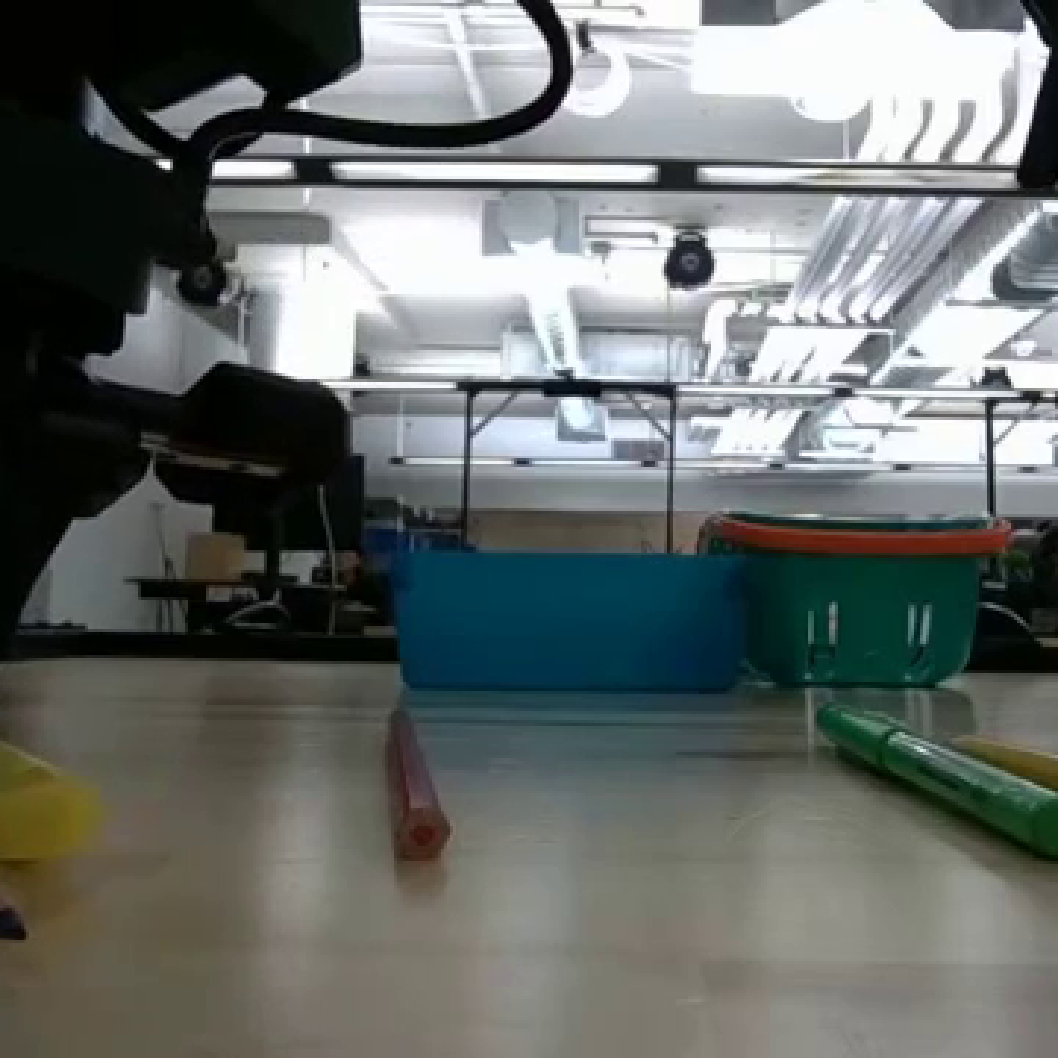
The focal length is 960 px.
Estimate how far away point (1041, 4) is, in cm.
34.6
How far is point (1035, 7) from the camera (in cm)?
34.7
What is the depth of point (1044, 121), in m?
0.280
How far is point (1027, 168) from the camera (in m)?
0.282
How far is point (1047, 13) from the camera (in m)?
0.348
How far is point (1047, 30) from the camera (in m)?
0.352
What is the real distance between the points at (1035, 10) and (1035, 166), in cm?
11.1
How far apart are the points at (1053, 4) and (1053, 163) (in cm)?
11.3
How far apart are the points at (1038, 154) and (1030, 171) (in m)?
0.005
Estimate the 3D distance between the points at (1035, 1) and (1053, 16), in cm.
0.9
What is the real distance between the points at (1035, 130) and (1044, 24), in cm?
10.2
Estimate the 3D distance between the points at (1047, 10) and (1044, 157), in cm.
11.1
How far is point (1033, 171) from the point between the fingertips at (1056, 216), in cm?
1.8
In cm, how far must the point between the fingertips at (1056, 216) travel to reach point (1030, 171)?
1.8
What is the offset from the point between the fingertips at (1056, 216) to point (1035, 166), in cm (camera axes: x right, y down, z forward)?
-1.1, -1.1, -1.0
